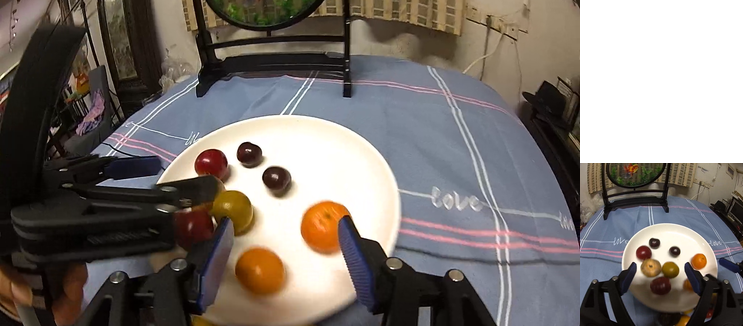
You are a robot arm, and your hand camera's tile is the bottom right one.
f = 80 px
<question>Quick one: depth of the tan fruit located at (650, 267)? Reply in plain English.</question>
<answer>The tan fruit located at (650, 267) has a depth from the camera of 155 mm.</answer>
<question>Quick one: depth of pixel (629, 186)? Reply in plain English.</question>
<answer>Pixel (629, 186) has a depth from the camera of 284 mm.</answer>
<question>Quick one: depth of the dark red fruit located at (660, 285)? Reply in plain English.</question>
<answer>The dark red fruit located at (660, 285) has a depth from the camera of 126 mm.</answer>
